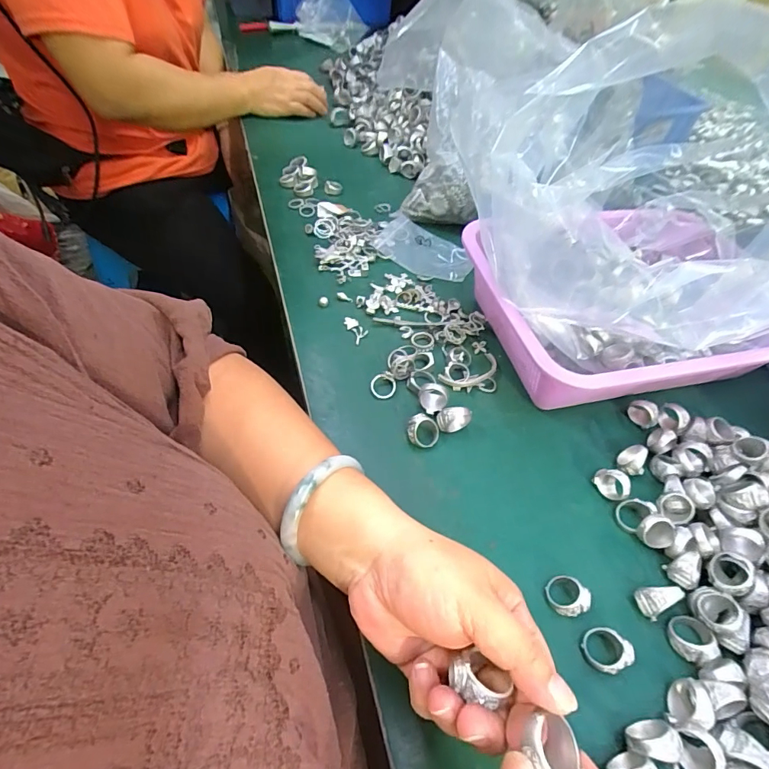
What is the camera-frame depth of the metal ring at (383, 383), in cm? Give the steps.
Opposite edges: (385, 370), (385, 400)
Real size parallel to the image plane ~ 2.7 cm
Size in the image = 400 - 370 = 30 px
Focal length ~ 430 px
Distance = focal length * real size / size in the image = 430 * 2.7 / 30 = 38.7 cm
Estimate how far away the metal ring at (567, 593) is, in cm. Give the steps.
Opposite edges: (544, 596), (591, 596)
Real size parallel to the image plane ~ 3.2 cm
Size in the image = 591 - 544 = 47 px
Distance = focal length * real size / size in the image = 430 * 3.2 / 47 = 29.3 cm
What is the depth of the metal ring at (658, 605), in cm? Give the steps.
Opposite edges: (633, 597), (684, 597)
Real size parallel to the image plane ~ 3.5 cm
Size in the image = 684 - 633 = 51 px
Distance = focal length * real size / size in the image = 430 * 3.5 / 51 = 29.5 cm
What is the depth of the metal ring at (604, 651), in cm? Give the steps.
Opposite edges: (580, 651), (634, 651)
Real size parallel to the image plane ~ 3.5 cm
Size in the image = 634 - 580 = 54 px
Distance = focal length * real size / size in the image = 430 * 3.5 / 54 = 27.9 cm
